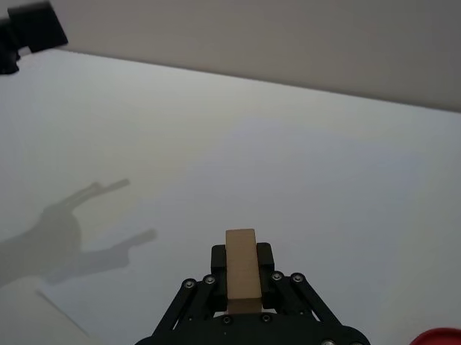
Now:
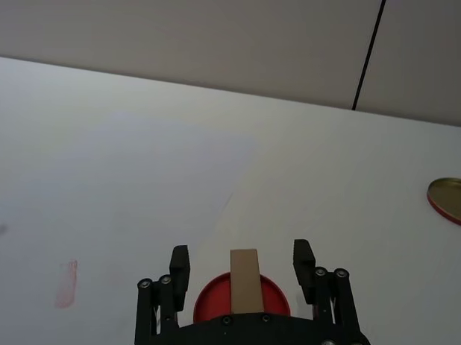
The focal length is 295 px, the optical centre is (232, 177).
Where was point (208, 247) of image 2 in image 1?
[379, 283]
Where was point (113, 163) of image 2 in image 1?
[247, 170]
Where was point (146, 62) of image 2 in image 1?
[267, 64]
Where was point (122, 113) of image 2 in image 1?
[247, 117]
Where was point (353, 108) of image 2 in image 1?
out of view
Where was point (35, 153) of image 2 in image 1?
[166, 153]
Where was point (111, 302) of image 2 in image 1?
hidden
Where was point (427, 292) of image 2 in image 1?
out of view
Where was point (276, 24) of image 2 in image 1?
[441, 18]
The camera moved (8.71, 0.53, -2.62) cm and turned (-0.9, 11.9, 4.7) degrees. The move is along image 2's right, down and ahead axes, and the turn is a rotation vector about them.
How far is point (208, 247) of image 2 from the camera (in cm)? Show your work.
Match in image 1: (379, 283)
Lens distortion: small
With the camera's turn undone = (379, 283) rotated by (0.9, -11.9, -4.7) degrees = (315, 261)
Parallax in x = 315 - 208 = 107 px
Pixels from centre = 315 - 232 = 83 px
Depth = (focal length * move right - pixels from centre * move ahead) / parallax = (295 * 8.71 - 83 * (-2.62)) / 107 = (2569.45 - (-217.46)) / 107 = 2786.91 / 107 = 26.0 cm
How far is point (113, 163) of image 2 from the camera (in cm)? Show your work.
Match in image 1: (247, 170)
Lens distortion: small
With the camera's turn undone = (247, 170) rotated by (0.9, -11.9, -4.7) degrees = (185, 167)
Parallax in x = 185 - 113 = 72 px
Pixels from centre = 185 - 232 = -47 px
Depth = (focal length * move right - pixels from centre * move ahead) / parallax = (295 * 8.71 - (-47) * (-2.62)) / 72 = (2569.45 - 123.14) / 72 = 2446.31 / 72 = 34.0 cm
